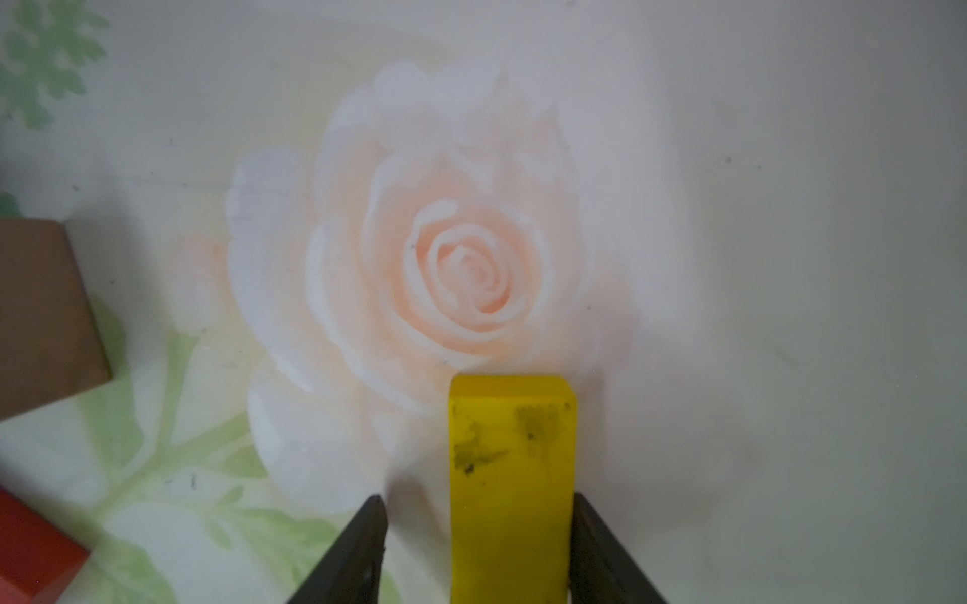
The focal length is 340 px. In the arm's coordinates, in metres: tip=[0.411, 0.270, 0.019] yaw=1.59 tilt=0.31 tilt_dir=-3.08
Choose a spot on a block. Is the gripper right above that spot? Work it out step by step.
Block: pixel (512, 471)
Going straight down, the gripper lands at: (476, 508)
Offset right in the picture: about 0.009 m
Offset up in the picture: about 0.018 m
Picture right, in the arm's axes = (cos(yaw), sin(yaw)) = (cos(1.59), sin(1.59)) = (-0.019, 1.000)
Picture up, in the arm's axes = (-sin(yaw), cos(yaw)) = (-1.000, -0.019)
Move = offset right * picture right + offset up * picture up = 0.009 * (-0.019, 1.000) + 0.018 * (-1.000, -0.019) = (-0.018, 0.009) m
Goal = tip + move = (0.411, 0.270) + (-0.018, 0.009) = (0.393, 0.279) m
Distance to move = sqrt((-0.018)^2 + 0.009^2) = 0.02012 m
Lined up (within 0.02 m)? 0.02012 >= 0.02, so no
